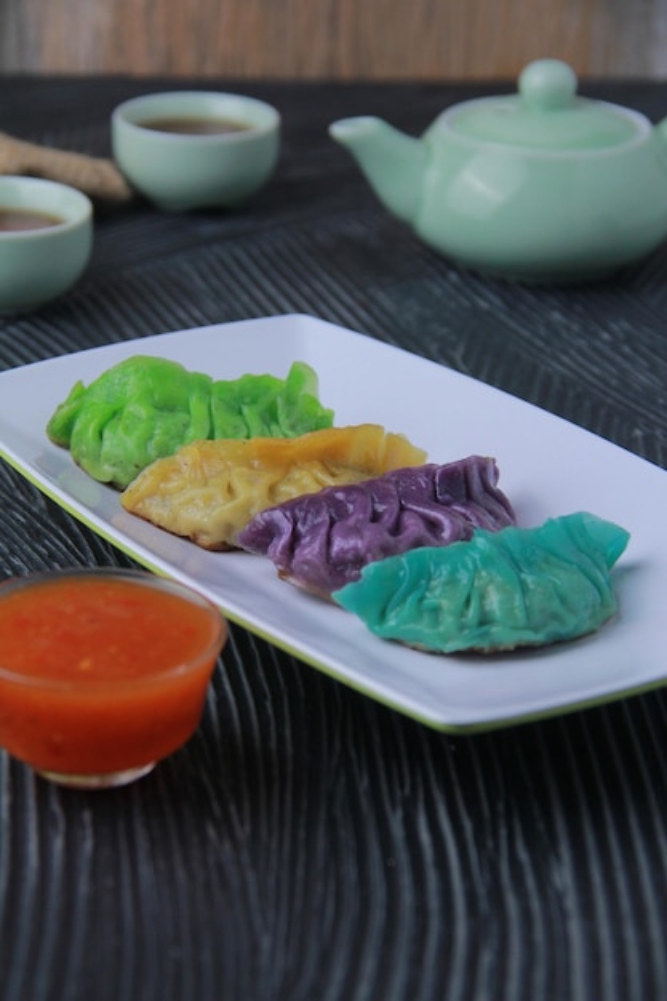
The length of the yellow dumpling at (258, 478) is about 8.6 centimetres.
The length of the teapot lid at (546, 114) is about 7.2 centimetres.
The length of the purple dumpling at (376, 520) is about 7.3 centimetres.
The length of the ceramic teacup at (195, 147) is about 6.5 centimetres.
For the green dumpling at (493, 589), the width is 3.0 centimetres.
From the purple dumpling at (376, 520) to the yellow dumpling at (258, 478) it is 4.1 centimetres.
